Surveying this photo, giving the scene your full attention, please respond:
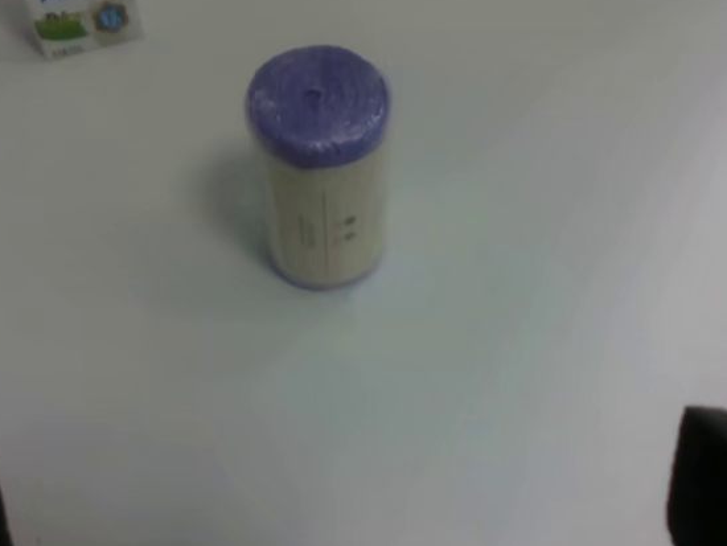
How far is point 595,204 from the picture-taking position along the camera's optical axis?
45.6 cm

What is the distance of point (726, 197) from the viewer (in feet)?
1.50

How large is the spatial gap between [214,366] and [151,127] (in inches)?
6.73

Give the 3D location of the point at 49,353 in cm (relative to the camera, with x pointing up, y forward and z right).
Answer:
(-4.0, 40.7, -15.4)

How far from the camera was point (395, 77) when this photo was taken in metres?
0.52

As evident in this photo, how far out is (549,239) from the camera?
0.44m

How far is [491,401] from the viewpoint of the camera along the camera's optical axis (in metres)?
0.39

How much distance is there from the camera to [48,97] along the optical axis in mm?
509

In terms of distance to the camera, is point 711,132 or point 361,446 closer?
point 361,446

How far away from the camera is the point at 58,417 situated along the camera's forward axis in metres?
0.39

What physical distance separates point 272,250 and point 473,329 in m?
0.11

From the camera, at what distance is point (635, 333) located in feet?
1.34

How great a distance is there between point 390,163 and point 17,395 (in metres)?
0.23

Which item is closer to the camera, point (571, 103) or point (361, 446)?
point (361, 446)

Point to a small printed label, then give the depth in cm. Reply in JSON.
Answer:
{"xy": [336, 228], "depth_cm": 37.6}

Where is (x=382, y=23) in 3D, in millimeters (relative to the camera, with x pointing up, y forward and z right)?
(165, 547, 13)

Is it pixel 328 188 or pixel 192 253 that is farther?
pixel 192 253

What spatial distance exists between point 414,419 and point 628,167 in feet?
0.67
